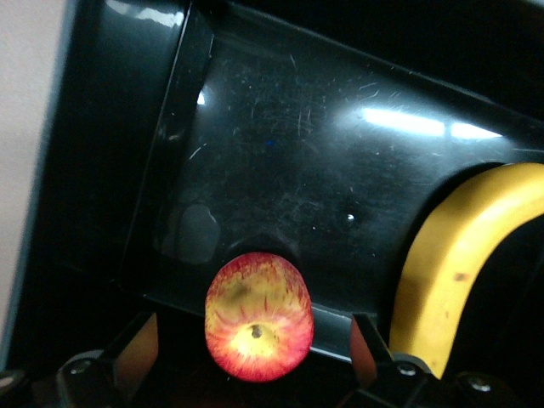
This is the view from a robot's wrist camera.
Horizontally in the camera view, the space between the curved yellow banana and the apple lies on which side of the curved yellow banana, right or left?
Left.
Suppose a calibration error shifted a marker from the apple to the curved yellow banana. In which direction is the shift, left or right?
Right.
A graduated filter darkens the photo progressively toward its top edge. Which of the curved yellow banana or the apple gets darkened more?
The curved yellow banana.
